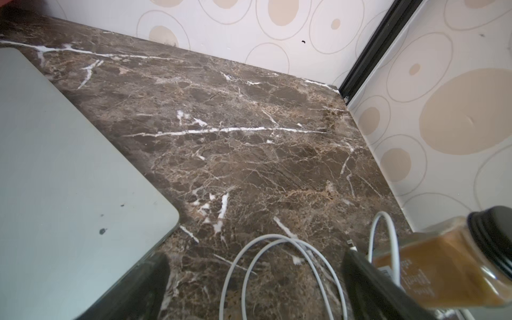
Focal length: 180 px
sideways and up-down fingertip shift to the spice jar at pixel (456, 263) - 5.1in right and 0.8in down
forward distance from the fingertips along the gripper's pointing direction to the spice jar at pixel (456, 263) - 0.5in
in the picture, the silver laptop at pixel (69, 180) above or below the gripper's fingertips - above
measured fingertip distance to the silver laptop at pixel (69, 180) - 6.5in
